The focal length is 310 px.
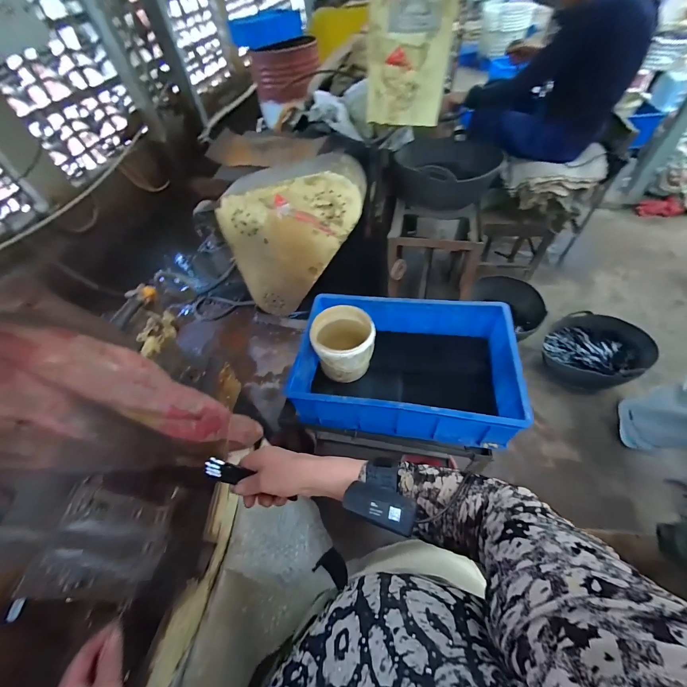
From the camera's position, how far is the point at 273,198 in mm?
1123

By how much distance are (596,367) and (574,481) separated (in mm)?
518

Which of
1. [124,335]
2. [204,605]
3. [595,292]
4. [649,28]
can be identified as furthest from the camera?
[595,292]

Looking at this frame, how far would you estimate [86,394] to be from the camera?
49.7 centimetres

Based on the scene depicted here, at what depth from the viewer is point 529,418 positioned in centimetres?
60.3

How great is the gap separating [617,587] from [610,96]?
1.772m

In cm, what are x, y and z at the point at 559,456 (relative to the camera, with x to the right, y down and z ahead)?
(86.8, 45.4, 123.7)

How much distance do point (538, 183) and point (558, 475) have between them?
123.7 centimetres

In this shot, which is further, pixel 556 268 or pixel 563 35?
pixel 556 268

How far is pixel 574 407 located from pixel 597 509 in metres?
0.477

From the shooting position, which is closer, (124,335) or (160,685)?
(160,685)

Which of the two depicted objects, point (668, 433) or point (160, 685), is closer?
point (160, 685)

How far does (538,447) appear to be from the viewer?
1.283 meters

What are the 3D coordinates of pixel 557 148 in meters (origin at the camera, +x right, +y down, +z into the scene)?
(0.930, -0.851, 1.340)

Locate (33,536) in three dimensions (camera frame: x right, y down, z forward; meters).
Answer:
(-0.449, 0.280, 0.446)

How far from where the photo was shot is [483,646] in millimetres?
196

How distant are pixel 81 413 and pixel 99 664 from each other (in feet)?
1.133

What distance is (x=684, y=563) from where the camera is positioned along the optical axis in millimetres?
547

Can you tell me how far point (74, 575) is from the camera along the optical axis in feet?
1.578

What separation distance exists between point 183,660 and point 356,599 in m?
0.437

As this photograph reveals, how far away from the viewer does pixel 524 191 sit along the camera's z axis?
1.381 m

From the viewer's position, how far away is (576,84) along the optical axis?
1.177 metres

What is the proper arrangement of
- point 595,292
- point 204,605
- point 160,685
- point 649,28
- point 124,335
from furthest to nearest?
point 595,292
point 649,28
point 124,335
point 204,605
point 160,685
